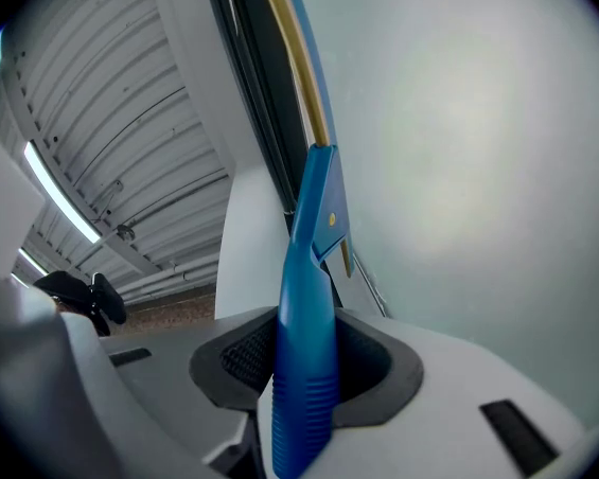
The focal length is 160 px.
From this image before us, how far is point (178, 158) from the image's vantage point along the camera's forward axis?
1.09 metres

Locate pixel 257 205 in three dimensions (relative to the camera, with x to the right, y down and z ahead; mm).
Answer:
(-171, -137, 624)

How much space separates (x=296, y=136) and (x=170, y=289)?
7.813 feet

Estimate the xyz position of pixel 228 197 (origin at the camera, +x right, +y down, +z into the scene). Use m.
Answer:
(-0.699, -0.405, 1.480)

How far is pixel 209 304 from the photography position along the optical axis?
166.4 cm

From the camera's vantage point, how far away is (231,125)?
83.9 cm

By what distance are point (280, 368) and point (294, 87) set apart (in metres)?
0.42

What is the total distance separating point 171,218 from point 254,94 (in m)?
1.81

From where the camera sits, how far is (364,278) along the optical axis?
255 mm

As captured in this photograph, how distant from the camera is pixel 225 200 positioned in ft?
4.90

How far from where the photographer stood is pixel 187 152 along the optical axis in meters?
1.08

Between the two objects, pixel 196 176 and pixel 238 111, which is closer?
pixel 238 111

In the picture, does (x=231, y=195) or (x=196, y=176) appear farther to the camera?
(x=196, y=176)

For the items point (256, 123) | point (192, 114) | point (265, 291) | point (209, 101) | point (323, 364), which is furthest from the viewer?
point (192, 114)

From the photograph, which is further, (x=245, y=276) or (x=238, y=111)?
(x=238, y=111)

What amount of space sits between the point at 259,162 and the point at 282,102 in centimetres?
73.0

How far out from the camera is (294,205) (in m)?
0.42

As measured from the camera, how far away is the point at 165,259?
6.112 ft

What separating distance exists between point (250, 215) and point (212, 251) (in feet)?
5.45

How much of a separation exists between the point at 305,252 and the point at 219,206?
168.5cm

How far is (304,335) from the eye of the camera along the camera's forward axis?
0.235 feet

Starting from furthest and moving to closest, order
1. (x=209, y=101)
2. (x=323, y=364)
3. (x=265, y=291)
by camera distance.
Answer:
(x=209, y=101)
(x=265, y=291)
(x=323, y=364)

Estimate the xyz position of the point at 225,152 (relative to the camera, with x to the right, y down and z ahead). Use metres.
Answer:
(-0.551, -0.633, 1.033)
